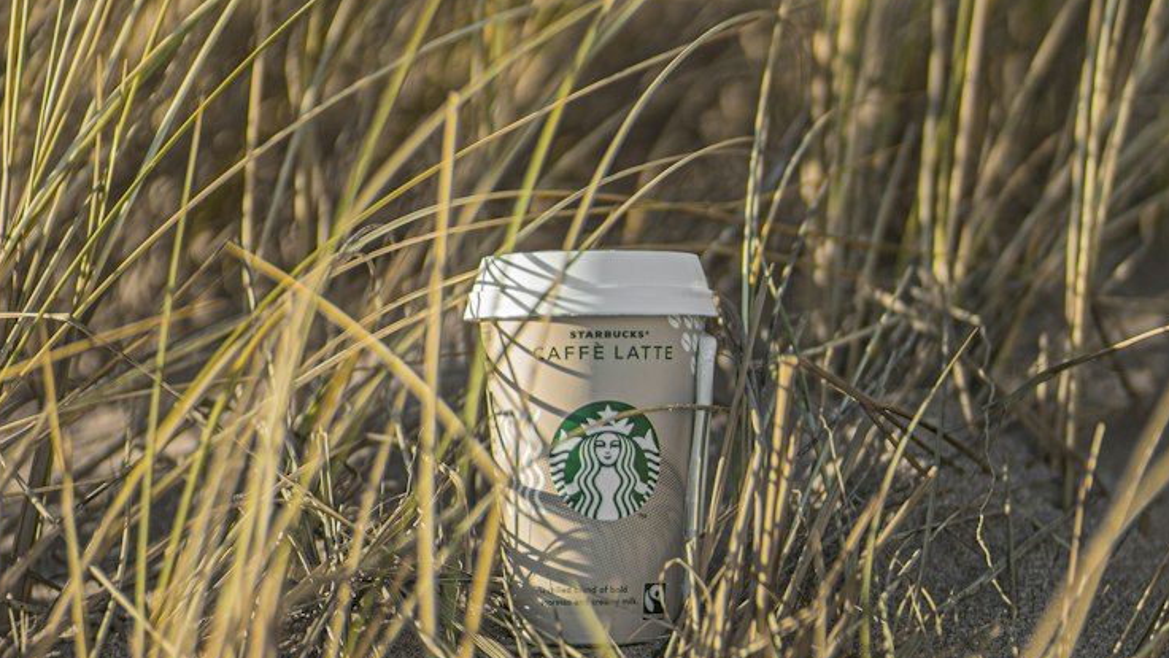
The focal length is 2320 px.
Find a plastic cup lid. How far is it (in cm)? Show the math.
Pixel: (590, 286)
Endpoints: (470, 288), (706, 283)
Size in the image = sqrt((706 - 470)**2 + (288 - 283)**2) = 236 px
Real size ~ 7.3 cm
Distance = focal length * real size / size in the image = 2320 * 7.3 / 236 = 71.8 cm
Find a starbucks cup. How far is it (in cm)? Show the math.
Pixel: (599, 429)
Endpoints: (594, 248), (613, 639)
Size in the image = sqrt((613 - 594)**2 + (639 - 248)**2) = 391 px
Real size ~ 12.1 cm
Distance = focal length * real size / size in the image = 2320 * 12.1 / 391 = 71.8 cm
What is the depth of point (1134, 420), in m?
0.929
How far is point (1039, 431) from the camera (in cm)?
85.5
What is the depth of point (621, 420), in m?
0.719
